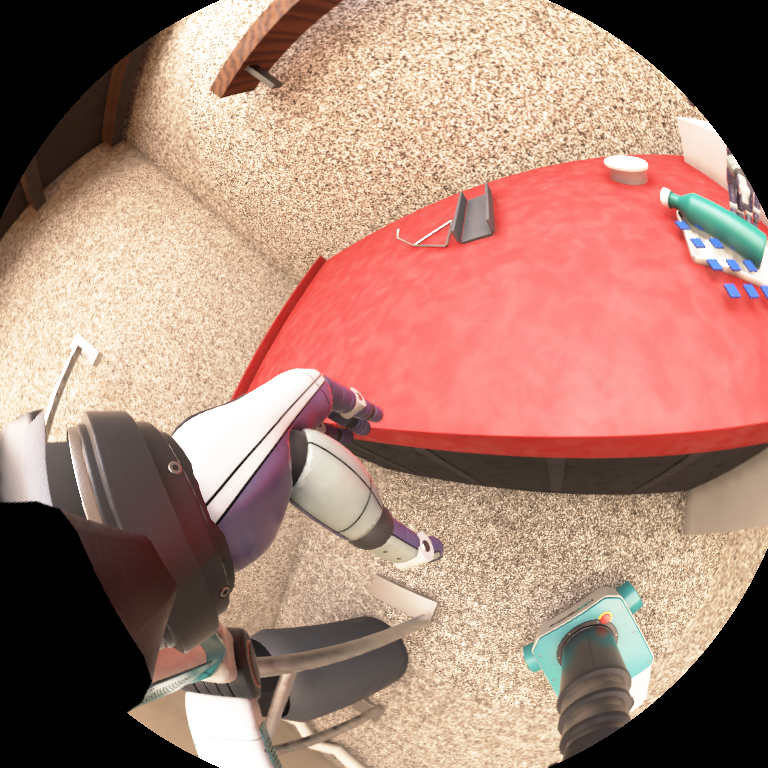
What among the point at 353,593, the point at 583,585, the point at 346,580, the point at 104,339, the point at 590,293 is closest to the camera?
the point at 590,293

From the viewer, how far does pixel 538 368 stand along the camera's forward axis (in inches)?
9.37

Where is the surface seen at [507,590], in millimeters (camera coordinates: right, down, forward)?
(481, 804, 661)

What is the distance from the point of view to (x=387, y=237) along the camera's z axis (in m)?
0.75

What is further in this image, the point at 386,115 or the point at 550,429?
the point at 386,115

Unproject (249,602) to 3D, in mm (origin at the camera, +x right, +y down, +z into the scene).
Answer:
(-877, 1425, 1029)

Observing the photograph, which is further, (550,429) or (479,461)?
(479,461)

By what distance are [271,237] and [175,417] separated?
1.10 meters

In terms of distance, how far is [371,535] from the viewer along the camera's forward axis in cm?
8.6

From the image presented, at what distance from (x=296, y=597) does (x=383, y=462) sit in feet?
3.96

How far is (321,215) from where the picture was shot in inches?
39.16

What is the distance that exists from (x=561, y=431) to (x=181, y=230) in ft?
5.71

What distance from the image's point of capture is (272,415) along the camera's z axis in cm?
7.5

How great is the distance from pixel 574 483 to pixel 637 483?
0.700 feet

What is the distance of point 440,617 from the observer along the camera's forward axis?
730 mm

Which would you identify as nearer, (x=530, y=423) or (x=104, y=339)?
(x=530, y=423)

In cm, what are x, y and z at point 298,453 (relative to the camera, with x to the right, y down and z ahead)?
(-2.8, 2.2, 7.6)

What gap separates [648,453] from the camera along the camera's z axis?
0.16 m

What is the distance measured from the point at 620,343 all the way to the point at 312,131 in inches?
45.56

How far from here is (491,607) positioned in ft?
2.13

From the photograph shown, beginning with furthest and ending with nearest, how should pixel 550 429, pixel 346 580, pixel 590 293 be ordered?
pixel 346 580 → pixel 590 293 → pixel 550 429

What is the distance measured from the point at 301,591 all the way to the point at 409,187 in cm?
225.0

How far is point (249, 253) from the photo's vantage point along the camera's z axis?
4.105ft
